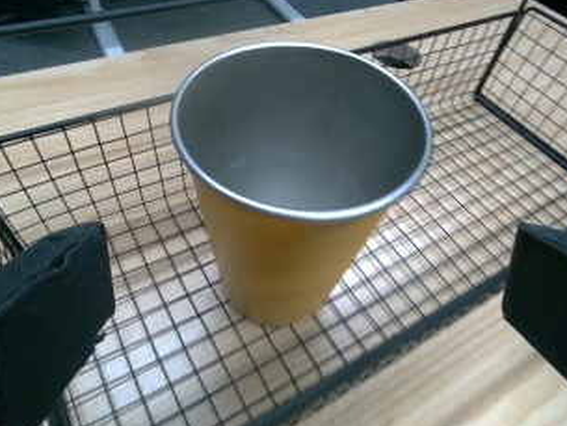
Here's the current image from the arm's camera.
> From this vantage point, how far off is the surface at 435,270 (mm)? Roughly is fine. Answer in JSON.
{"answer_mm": 239}
> Estimate depth: the surface at 514,155. Use mm. Roughly is fine. Answer in JSON.
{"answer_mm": 312}
> How far away does the surface at 222,151 sit from the point where this was shot (mm)? Roughly is fine. Answer in JSON.
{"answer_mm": 173}
> What depth would a depth sensor at the camera report for the surface at 270,419 (mm)? Roughly is fine. Answer in JSON.
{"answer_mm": 106}
